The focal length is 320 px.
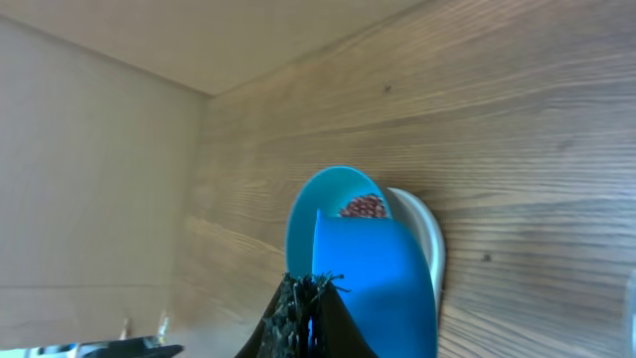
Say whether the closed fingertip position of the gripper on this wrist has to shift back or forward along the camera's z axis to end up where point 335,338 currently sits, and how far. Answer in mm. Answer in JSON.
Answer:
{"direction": "back", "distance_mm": 34}

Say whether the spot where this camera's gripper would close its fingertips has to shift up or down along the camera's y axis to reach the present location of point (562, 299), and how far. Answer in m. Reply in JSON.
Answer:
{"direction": "down", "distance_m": 0.066}

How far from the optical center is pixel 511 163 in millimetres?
313

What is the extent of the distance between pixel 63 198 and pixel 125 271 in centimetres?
27.1

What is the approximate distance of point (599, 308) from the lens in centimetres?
24.6

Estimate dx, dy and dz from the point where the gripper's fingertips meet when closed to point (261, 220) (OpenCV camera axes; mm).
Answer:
(-108, 52, 560)

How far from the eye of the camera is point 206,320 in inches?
30.66

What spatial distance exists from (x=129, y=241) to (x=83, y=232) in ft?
0.384

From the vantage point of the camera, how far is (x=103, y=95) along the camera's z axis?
0.852m

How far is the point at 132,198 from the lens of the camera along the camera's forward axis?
935 mm

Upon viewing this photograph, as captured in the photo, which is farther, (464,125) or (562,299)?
(464,125)

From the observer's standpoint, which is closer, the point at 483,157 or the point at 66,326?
the point at 483,157

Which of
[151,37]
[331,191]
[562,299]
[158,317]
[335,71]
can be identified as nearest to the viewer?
[562,299]

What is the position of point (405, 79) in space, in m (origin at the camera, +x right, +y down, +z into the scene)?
(0.121, -0.132, 0.432)

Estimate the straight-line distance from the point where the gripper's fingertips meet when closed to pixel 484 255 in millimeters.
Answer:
281

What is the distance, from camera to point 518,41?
1.073ft

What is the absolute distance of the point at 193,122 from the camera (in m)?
1.018

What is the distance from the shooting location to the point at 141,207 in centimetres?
95.3

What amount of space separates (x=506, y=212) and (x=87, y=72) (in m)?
0.969

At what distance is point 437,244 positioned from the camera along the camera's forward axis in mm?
335

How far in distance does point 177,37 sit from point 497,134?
0.606 metres

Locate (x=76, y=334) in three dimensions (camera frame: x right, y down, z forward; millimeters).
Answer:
(-674, 442, 899)

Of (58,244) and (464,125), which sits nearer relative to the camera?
(464,125)

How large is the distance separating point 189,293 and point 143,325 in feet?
0.865

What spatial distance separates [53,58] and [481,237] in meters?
0.980

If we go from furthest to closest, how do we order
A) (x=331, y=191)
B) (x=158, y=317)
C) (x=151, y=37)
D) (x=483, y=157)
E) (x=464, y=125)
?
(x=158, y=317) → (x=151, y=37) → (x=331, y=191) → (x=464, y=125) → (x=483, y=157)

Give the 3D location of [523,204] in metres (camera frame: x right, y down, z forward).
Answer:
(0.194, 0.025, 0.298)
